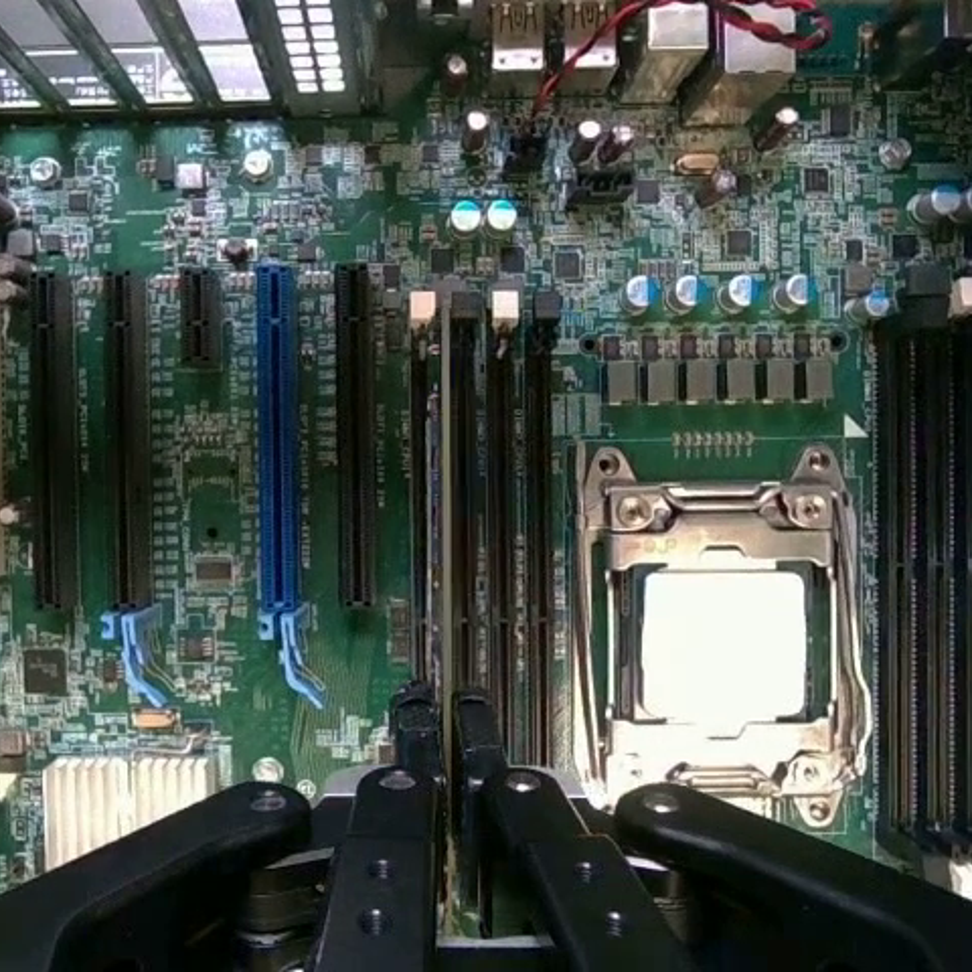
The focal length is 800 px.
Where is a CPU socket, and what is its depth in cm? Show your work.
Pixel: (717, 673)
Edges: (576, 636), (859, 636)
Apparent span = 859 - 576 = 283 px
Physical span ≈ 7.5 cm
Distance from the camera = focal length * physical span / apparent span = 800 * 7.5 / 283 = 21.2 cm
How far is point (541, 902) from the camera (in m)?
0.081
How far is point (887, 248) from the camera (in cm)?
21.3
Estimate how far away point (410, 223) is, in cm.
21.6
